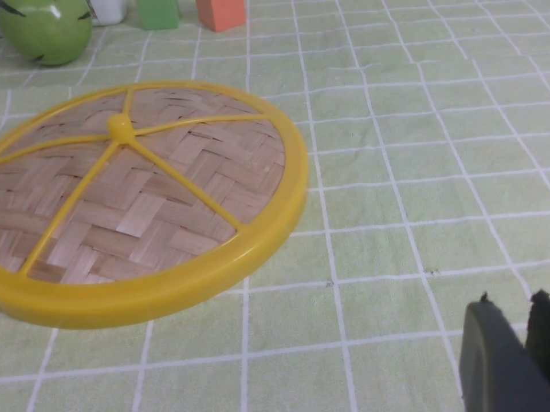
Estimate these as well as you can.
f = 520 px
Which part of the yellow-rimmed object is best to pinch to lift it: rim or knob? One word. Knob
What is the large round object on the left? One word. Lid
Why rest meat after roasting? To keep it juicy
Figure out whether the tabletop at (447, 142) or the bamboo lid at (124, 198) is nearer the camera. the bamboo lid
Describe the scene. A round woven piece with a yellow rim and yellow spokes lies on a pale green cloth with a white grid pattern. Behind it, at the top left, are a rounded green object, a white object, and green and orange-red blocky objects. Dark gripper tips show at the lower right.
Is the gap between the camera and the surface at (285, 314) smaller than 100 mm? no
